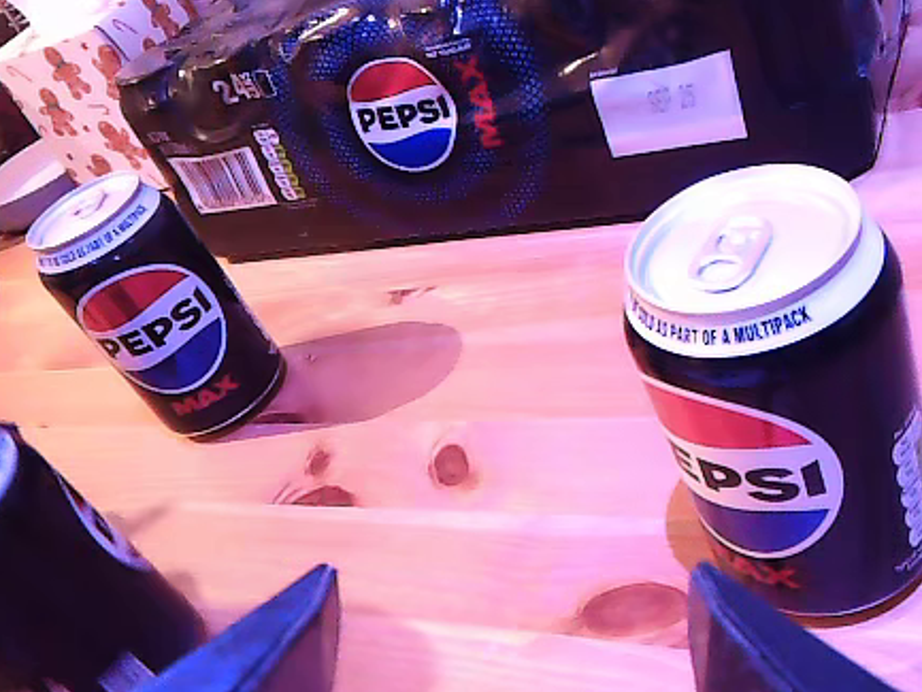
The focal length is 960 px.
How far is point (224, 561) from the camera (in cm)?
39.3
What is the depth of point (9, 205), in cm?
74.8
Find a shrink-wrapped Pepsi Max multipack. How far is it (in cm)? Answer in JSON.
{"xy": [437, 62], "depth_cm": 43.5}
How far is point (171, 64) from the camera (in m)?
0.51
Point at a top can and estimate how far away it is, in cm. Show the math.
Position in the image: (765, 254)
Opposite edges: (627, 302), (872, 220)
Apparent size = √((872 − 627)² + (302 − 220)²) = 258 px
Actual size ≈ 5.6 cm
Distance = focal length × actual size / apparent size = 960 × 5.6 / 258 = 20.8 cm
